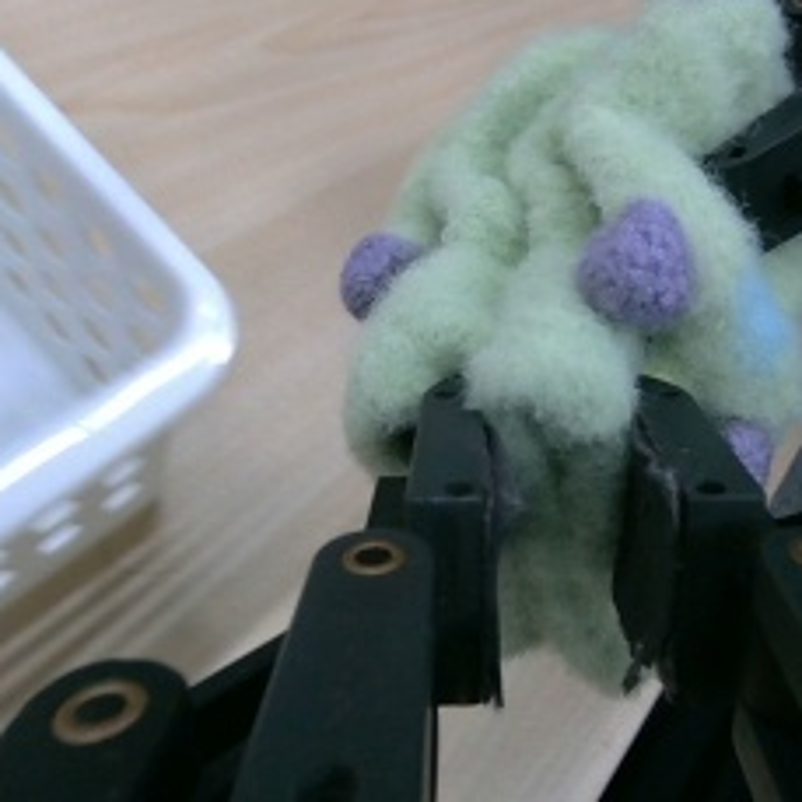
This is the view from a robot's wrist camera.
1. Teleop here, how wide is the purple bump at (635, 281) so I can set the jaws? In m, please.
I'd put it at 0.014m.
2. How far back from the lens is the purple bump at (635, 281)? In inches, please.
3.4in from the camera.
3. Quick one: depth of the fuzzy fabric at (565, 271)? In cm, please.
9.3cm or so.
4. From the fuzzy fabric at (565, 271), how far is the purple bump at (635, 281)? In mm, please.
I get 10mm.
